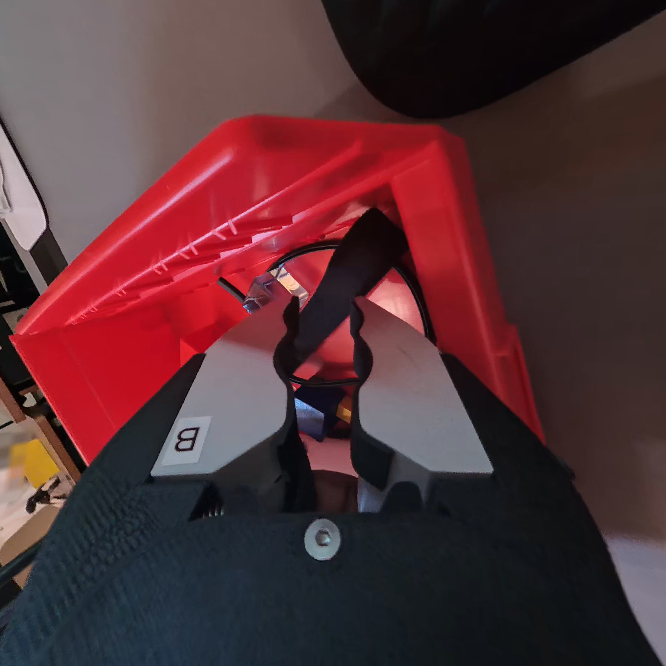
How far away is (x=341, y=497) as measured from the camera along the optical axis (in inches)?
5.60

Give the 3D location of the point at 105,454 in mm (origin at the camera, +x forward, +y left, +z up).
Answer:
(66, 48, -25)

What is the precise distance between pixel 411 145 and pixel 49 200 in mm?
439

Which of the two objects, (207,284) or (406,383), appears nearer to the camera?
(406,383)

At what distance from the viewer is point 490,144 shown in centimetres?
11.2

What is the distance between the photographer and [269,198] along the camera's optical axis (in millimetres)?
74

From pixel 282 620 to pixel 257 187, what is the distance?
0.239 feet

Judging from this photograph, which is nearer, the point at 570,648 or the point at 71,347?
the point at 570,648

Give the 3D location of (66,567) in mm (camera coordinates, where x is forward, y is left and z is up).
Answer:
(50, 42, -37)

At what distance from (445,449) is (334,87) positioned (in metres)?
0.147

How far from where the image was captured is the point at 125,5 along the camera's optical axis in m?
0.173

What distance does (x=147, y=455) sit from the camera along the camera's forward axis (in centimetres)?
6.6

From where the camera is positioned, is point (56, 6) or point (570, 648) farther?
point (56, 6)

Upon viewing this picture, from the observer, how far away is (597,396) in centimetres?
12.7

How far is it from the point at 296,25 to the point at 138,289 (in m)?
0.141

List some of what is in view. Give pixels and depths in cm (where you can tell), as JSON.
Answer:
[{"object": "flat black strap", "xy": [353, 269], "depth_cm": 13.0}, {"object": "small clear cube", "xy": [276, 285]}, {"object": "open red plastic bin", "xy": [438, 208], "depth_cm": 8.3}]

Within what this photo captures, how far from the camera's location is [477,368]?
0.096 metres

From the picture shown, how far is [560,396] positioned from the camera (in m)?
0.135
